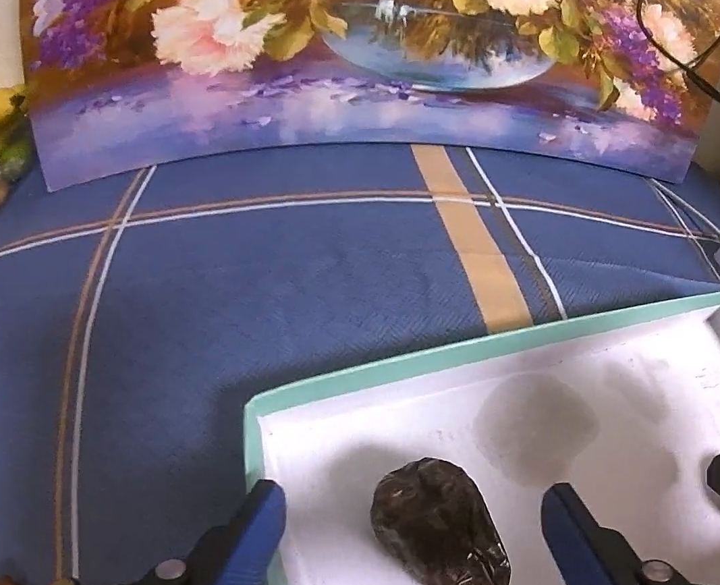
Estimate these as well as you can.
**Which one's nearer, pixel (52, 375) or pixel (250, 430)?**
Pixel (250, 430).

**How far off is pixel (77, 562) from pixel (52, 375)? Answer in meters.**
0.092 m.

**Give an estimate of the distance between pixel (536, 521) and pixel (250, 430). Answer in meters.**
0.114 m.

**Which is closer to the camera if you compare pixel (536, 521) and pixel (467, 525)?**
Pixel (467, 525).

**How far from the camera would you say pixel (446, 513) is? Answer in meters.**
0.109 m.

**Distance of pixel (77, 562) from the lens? Answer in meters.**
0.113 m.

**Give me the range from the camera to pixel (625, 185). Answer in meters.**
0.312 m.

